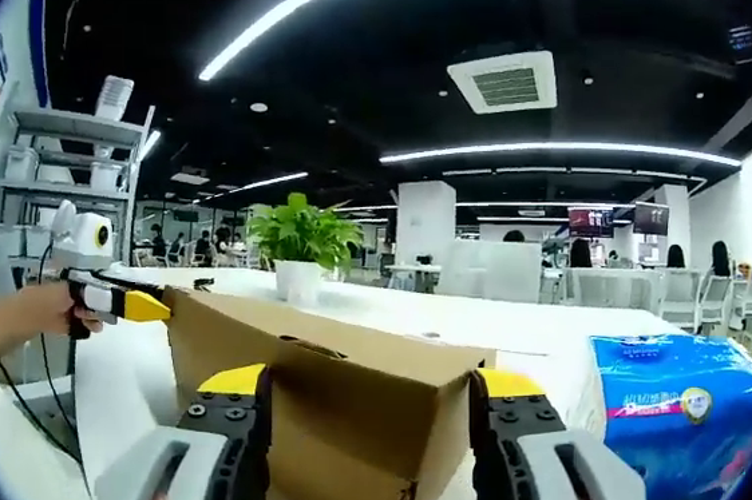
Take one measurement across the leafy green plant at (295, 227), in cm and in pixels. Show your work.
True size ≈ 36.3 cm
Edges: (251, 220), (360, 239)
Size in the image = √((360 - 251)² + (239 - 220)²) = 111 px
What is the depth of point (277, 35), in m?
1.890
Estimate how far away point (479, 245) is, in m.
1.185
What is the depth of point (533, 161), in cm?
400.2
